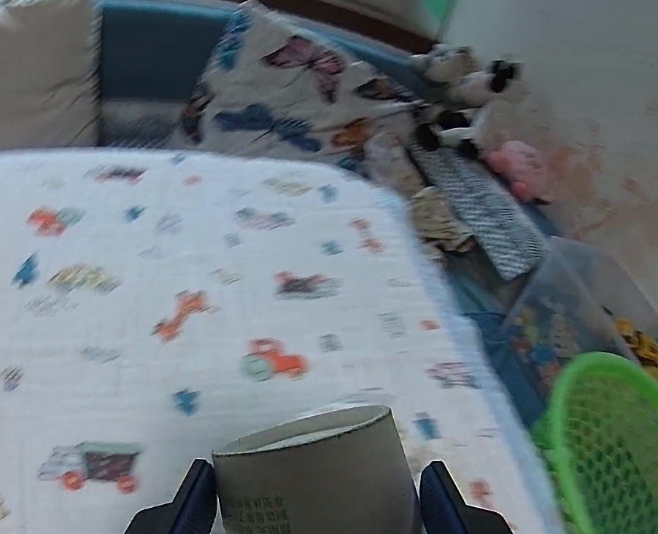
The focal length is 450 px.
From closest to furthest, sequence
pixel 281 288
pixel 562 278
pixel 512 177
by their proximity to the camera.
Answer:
pixel 281 288 → pixel 562 278 → pixel 512 177

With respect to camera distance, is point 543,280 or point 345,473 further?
point 543,280

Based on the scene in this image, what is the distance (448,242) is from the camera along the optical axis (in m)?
1.106

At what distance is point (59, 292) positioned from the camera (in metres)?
0.269

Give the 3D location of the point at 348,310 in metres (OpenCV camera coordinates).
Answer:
(0.016, 0.035, 0.362)

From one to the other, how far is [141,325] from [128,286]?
0.037m

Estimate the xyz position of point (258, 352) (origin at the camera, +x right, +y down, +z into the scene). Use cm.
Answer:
(-4.7, 5.7, 29.5)

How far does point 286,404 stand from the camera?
27.2 centimetres

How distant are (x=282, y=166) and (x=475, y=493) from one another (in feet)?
1.285

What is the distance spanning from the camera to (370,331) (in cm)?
35.3

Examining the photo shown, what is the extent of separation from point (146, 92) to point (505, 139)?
3.181 feet

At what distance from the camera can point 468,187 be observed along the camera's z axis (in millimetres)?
1165

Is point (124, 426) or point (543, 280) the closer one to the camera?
point (124, 426)

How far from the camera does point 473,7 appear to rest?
1.373 meters

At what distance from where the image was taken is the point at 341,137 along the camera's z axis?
1108mm

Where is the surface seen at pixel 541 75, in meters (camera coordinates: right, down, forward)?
(0.635, -0.613, 1.175)

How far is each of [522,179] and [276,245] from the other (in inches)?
37.62

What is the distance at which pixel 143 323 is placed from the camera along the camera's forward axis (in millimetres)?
277

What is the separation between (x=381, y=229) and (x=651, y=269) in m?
0.830

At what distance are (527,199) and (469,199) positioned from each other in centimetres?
17.0

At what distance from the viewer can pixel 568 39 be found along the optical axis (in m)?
1.078

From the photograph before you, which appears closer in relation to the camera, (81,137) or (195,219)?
(195,219)

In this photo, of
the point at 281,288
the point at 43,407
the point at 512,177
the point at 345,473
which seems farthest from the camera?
the point at 512,177
